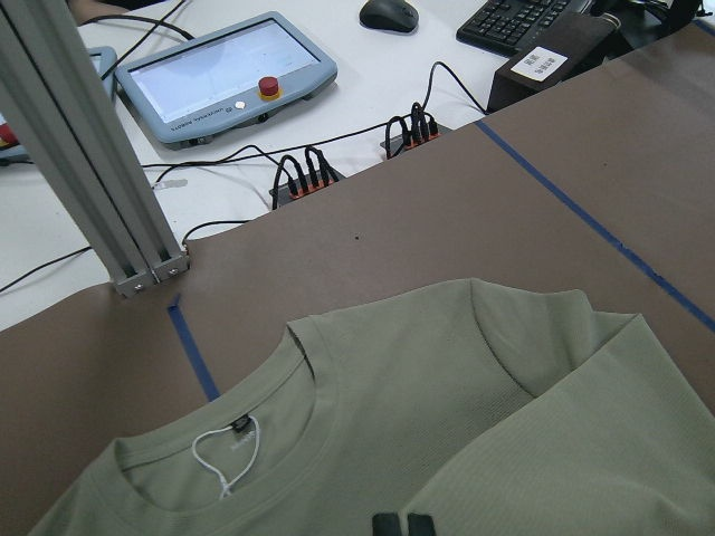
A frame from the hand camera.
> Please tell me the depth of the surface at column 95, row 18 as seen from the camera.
39 inches.
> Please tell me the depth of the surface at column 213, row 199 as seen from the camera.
27 inches.
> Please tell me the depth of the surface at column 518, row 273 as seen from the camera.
19 inches.
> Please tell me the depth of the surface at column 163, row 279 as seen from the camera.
19 inches.
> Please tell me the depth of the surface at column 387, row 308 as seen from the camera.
18 inches.
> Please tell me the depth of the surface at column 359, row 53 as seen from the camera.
35 inches.
